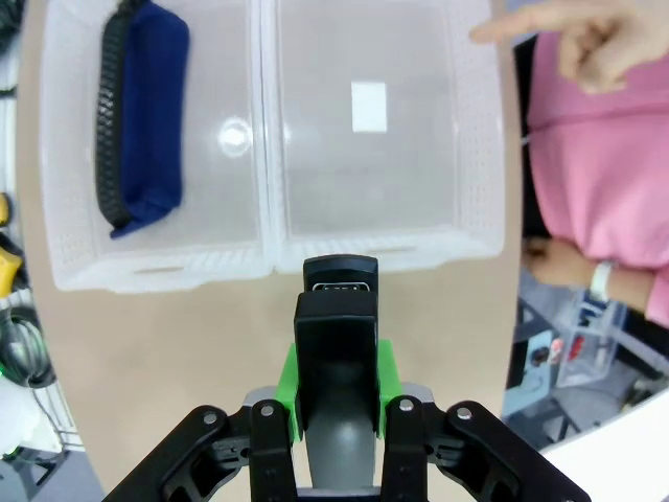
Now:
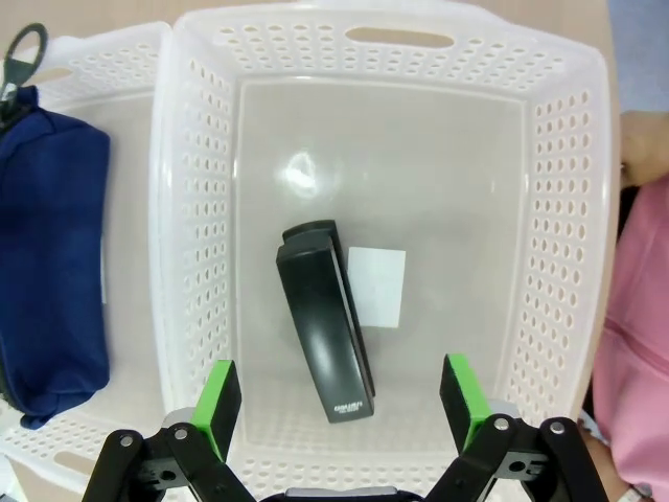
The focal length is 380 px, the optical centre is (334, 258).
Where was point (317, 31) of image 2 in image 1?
out of view
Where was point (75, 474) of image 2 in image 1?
[158, 273]
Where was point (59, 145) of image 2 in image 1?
[167, 25]
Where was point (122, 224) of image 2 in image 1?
[198, 84]
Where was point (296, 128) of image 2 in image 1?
[314, 21]
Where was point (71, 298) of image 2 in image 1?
[164, 130]
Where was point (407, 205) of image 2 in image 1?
[383, 60]
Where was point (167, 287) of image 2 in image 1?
[266, 81]
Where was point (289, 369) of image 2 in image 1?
[320, 166]
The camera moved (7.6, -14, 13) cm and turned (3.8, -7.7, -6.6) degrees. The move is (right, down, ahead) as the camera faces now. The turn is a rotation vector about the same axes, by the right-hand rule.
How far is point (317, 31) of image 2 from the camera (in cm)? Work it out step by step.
Same point in image 1: out of view, so can't triangulate
Depth by eye ≈ 16.0 cm
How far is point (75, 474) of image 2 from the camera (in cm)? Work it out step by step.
Same point in image 1: (158, 273)
Lens distortion: too large to triangulate
Depth by eye ≈ 19.9 cm
